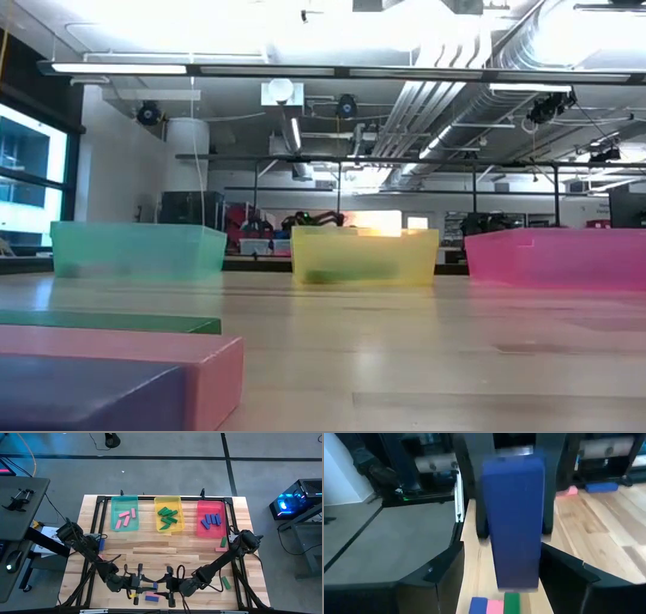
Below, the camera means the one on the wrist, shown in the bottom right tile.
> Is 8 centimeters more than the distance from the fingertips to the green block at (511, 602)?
No.
